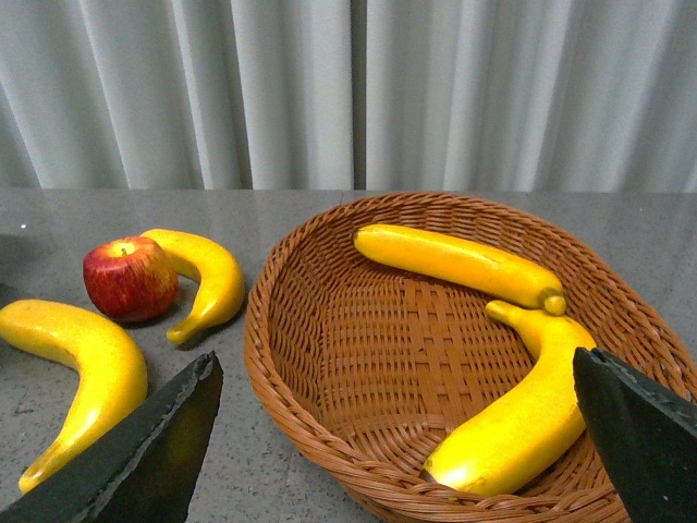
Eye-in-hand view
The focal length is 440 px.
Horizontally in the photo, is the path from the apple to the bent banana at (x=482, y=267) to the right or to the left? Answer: right
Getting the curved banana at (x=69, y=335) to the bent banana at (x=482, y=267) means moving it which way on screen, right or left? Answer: right
